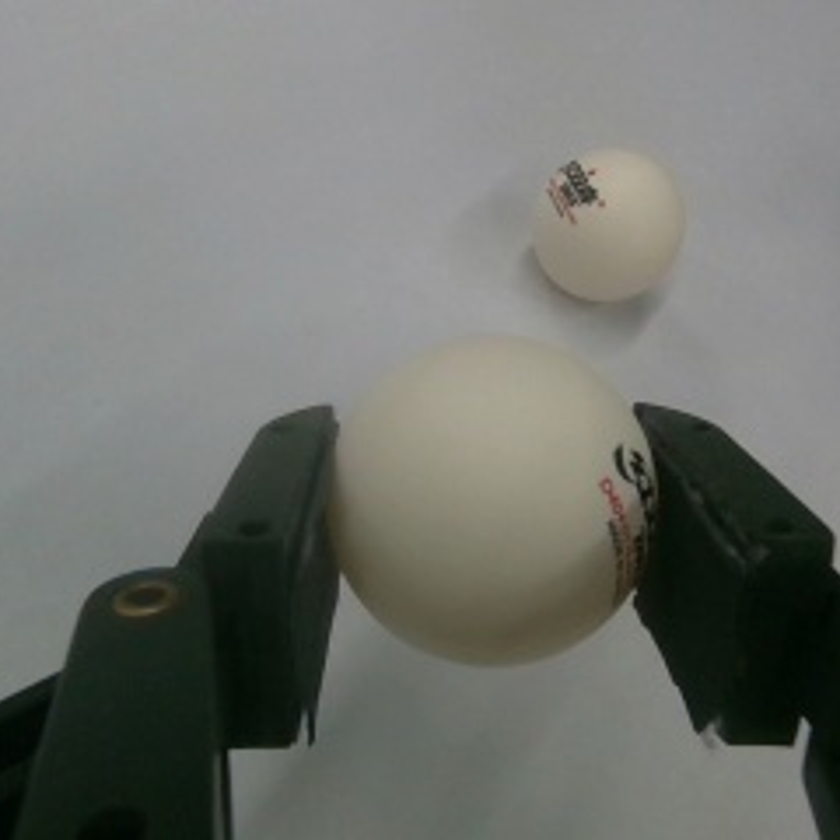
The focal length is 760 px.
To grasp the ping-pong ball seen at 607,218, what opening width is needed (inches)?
1.5
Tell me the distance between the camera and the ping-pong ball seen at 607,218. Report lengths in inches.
7.3
